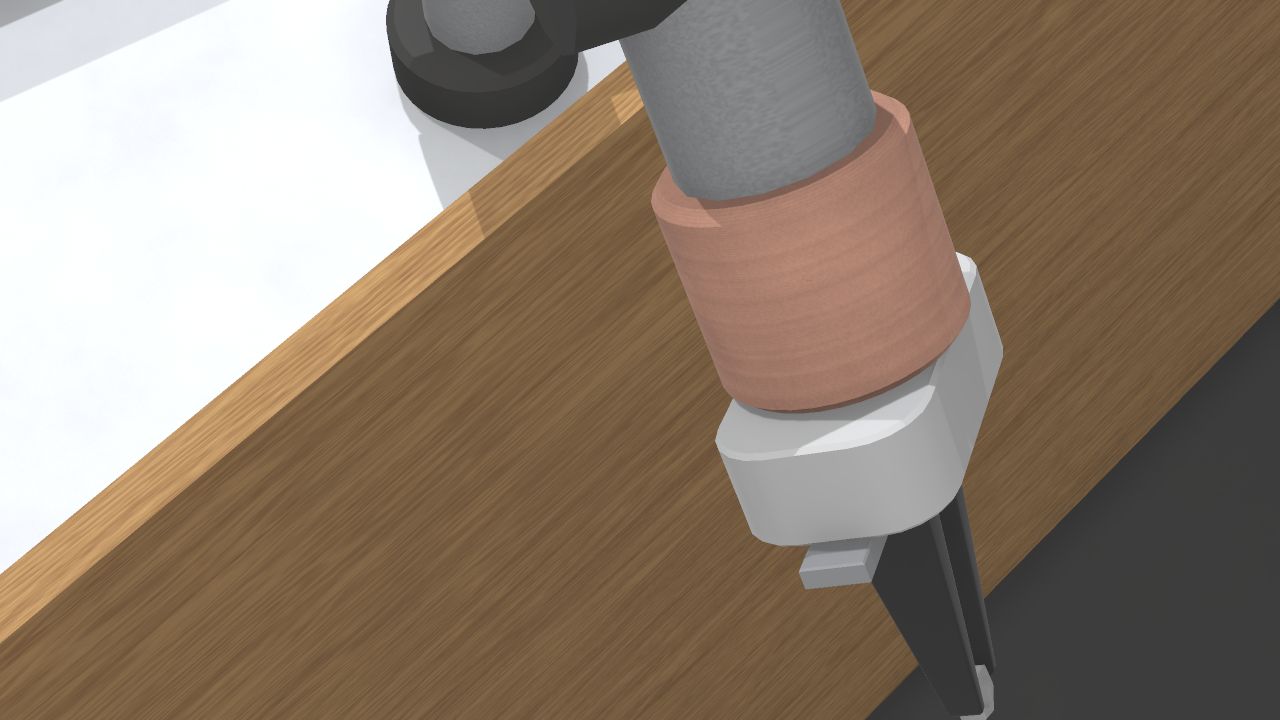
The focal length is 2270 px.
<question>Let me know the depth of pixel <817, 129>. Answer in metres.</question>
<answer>about 0.50 meters</answer>
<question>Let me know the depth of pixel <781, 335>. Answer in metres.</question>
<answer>about 0.52 meters</answer>
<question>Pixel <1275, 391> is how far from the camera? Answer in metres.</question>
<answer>about 2.02 meters</answer>
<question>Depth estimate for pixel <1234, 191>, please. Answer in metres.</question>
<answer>about 1.67 meters</answer>
